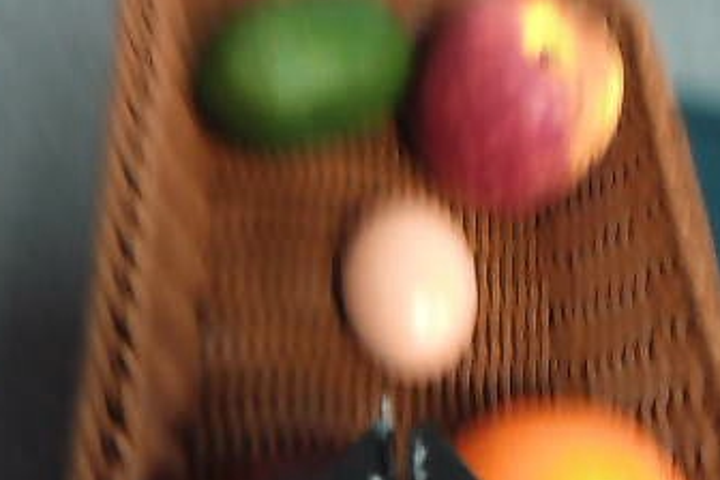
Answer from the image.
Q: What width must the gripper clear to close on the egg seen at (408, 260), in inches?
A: 1.7 inches
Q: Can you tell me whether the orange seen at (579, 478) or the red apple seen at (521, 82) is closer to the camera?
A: The orange
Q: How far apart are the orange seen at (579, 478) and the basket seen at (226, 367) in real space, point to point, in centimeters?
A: 11.3 centimeters
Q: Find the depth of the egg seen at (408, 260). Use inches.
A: 12.0 inches
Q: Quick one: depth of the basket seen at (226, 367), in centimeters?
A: 30.1 centimeters
